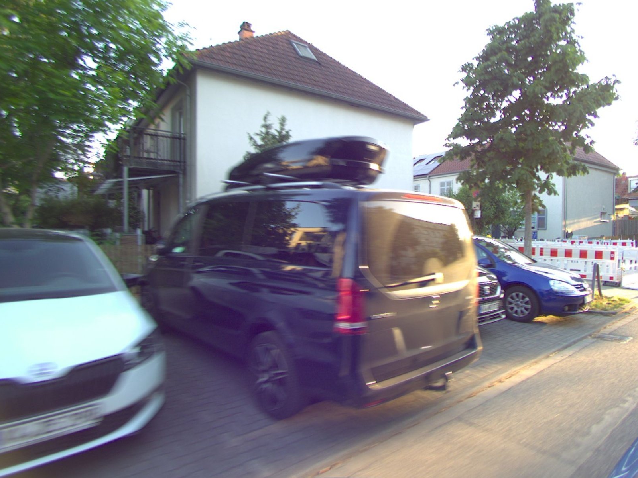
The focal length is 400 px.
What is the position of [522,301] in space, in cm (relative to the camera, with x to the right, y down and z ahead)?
(354, 105, 673)

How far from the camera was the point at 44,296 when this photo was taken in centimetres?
309

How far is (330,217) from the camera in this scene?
2913mm

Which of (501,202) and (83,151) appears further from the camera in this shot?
(501,202)

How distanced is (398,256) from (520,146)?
27.6 ft

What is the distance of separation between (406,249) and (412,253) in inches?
3.1

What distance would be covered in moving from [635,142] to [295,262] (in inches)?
1556

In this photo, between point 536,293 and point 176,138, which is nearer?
point 536,293

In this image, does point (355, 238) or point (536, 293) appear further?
point (536, 293)

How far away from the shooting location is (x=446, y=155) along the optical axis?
1016 centimetres

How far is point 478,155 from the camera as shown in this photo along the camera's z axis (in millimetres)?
10273

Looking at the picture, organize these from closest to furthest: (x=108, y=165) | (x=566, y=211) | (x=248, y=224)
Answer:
(x=248, y=224)
(x=108, y=165)
(x=566, y=211)

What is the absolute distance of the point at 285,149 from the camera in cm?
415

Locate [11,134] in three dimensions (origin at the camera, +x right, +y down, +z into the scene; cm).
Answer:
(-904, -298, 1210)

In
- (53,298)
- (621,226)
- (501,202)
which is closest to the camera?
(53,298)

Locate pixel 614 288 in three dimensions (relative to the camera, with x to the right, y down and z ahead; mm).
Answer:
(8099, 1297, 10483)

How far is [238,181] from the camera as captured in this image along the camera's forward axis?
4569mm

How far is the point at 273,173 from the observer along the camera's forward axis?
12.7ft

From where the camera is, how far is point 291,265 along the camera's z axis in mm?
3114

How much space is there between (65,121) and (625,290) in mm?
14242

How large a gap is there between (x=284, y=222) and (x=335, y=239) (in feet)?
2.40

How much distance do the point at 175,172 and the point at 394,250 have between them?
10.8 m

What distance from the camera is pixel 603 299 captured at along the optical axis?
26.6ft
